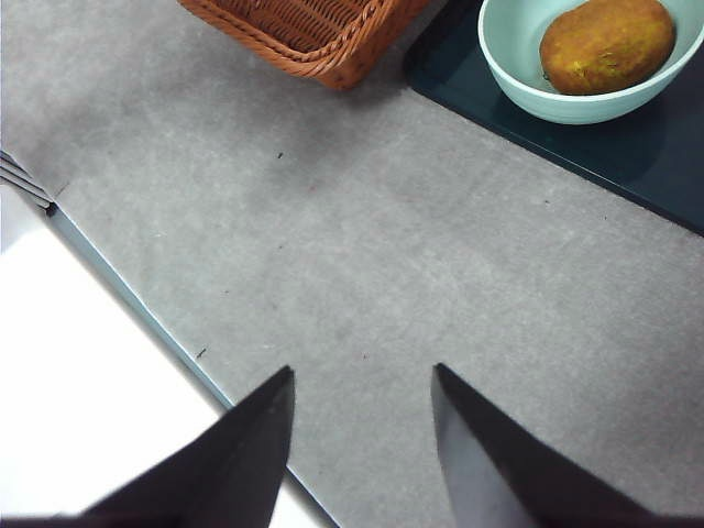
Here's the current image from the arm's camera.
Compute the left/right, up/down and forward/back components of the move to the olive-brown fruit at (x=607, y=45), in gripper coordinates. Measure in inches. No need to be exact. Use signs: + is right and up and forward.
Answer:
5, 3, 8
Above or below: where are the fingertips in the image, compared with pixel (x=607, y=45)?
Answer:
below
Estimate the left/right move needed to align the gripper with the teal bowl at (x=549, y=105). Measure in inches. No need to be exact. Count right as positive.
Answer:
4
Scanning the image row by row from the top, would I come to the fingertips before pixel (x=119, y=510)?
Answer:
yes
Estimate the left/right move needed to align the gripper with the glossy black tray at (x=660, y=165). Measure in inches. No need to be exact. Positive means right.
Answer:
7
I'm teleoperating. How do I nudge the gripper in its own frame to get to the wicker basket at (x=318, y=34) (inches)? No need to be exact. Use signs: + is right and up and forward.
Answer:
-1, 4, 13
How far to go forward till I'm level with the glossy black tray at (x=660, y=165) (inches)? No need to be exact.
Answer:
7
